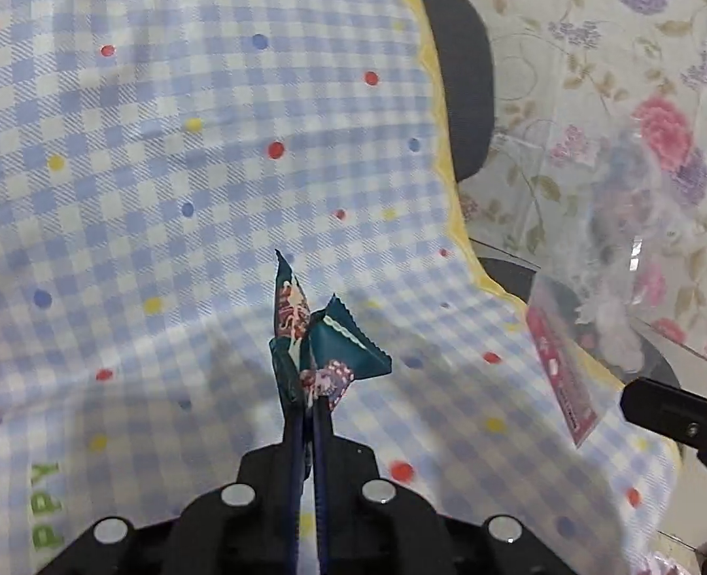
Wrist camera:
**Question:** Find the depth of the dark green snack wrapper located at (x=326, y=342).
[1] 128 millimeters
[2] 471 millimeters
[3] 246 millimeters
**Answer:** 1

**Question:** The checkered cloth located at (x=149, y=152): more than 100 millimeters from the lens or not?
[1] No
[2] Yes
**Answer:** 2

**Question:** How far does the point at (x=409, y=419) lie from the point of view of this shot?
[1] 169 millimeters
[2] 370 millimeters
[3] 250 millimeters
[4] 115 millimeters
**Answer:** 3

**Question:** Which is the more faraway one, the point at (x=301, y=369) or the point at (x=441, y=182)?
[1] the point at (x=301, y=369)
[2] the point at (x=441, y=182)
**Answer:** 2

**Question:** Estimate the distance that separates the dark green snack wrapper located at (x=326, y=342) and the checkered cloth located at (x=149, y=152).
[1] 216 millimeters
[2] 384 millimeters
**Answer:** 1

